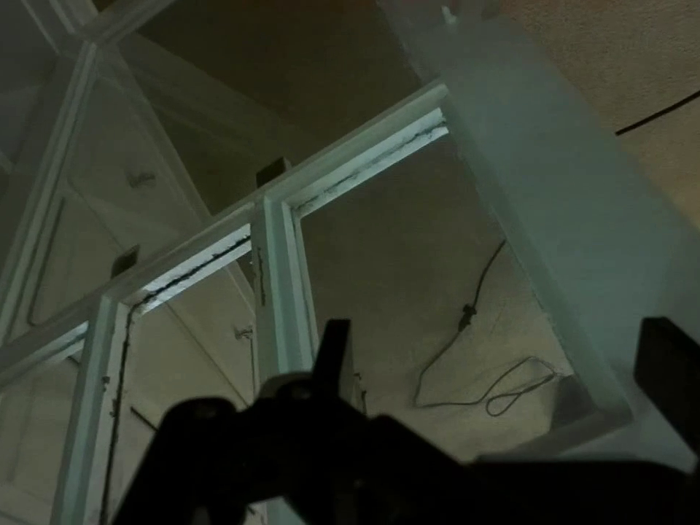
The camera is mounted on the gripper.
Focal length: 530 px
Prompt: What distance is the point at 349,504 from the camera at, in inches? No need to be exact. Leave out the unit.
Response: 4

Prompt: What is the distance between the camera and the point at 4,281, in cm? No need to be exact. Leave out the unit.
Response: 52

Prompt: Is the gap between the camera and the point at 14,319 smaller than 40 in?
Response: Yes

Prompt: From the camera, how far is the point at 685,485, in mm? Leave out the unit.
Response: 74

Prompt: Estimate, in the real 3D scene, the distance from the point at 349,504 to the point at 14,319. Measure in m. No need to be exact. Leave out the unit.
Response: 0.50

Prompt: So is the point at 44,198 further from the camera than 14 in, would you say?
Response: Yes

